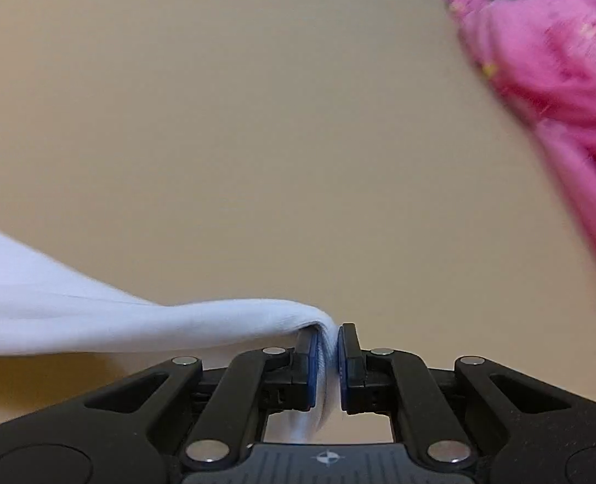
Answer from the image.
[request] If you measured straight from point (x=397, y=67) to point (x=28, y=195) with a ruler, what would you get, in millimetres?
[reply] 560
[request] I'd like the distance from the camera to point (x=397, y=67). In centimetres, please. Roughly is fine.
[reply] 60
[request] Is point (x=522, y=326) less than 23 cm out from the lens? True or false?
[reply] false
